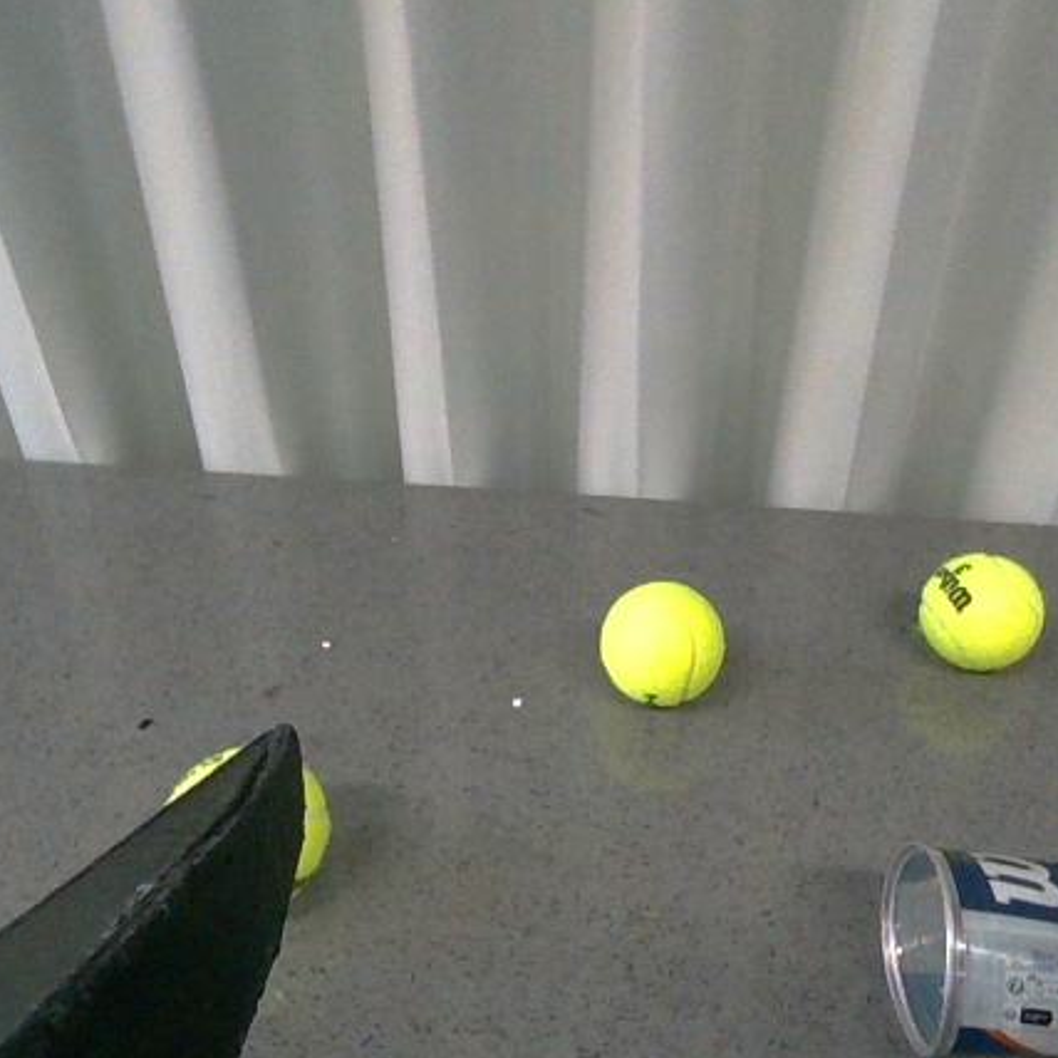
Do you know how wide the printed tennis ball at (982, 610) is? Maybe 6.8 cm.
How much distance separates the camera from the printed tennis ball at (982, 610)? Somewhere near 55.8 cm.
